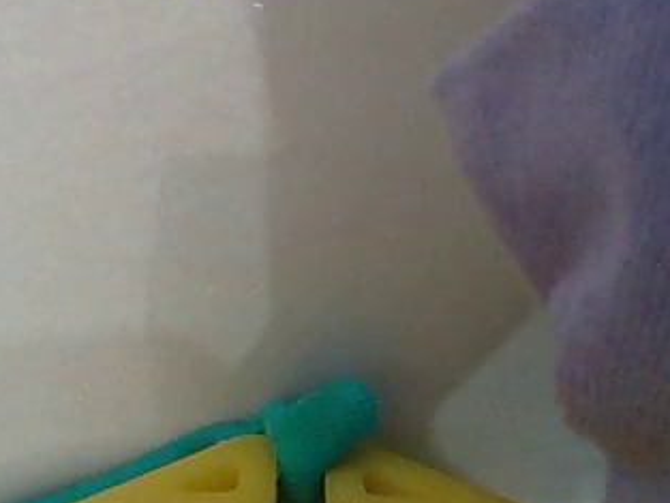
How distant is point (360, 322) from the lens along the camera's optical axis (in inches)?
3.57

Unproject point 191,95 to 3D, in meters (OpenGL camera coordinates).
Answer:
(-0.015, 0.016, -0.084)

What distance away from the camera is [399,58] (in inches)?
3.21

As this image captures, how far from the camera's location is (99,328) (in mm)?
93

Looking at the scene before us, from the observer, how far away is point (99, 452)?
0.321 ft

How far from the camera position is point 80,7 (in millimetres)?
81

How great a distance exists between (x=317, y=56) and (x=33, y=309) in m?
0.042

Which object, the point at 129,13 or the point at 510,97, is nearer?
the point at 510,97

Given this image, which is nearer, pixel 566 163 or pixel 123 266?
pixel 566 163

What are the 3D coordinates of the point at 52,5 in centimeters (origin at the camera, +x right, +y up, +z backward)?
(-2.8, 2.5, -8.1)

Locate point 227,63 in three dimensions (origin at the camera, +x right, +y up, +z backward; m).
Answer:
(-0.011, 0.019, -0.082)

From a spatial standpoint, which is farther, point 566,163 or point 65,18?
point 65,18

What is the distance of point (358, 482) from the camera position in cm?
8.2

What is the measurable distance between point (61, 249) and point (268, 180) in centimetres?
2.4

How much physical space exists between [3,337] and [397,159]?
0.158 ft

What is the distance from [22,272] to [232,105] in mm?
30

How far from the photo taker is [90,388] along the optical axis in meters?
0.095

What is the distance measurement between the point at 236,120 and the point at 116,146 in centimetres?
1.3

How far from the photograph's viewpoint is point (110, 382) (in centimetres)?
9.5

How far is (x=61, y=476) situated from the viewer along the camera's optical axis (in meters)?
0.099
